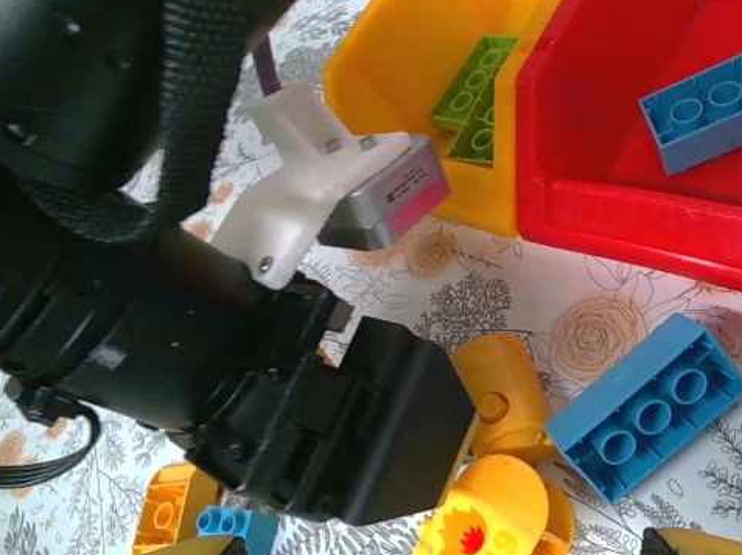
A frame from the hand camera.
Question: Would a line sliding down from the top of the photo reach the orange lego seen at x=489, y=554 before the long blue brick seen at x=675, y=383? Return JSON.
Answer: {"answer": "no"}

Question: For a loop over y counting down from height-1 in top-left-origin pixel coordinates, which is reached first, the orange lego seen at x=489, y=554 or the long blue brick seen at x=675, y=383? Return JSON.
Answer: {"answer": "the orange lego"}

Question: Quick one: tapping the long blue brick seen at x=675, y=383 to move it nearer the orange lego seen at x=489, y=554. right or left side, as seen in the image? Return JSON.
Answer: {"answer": "right"}

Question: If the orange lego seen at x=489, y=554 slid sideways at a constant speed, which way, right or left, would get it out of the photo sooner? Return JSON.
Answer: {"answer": "right"}

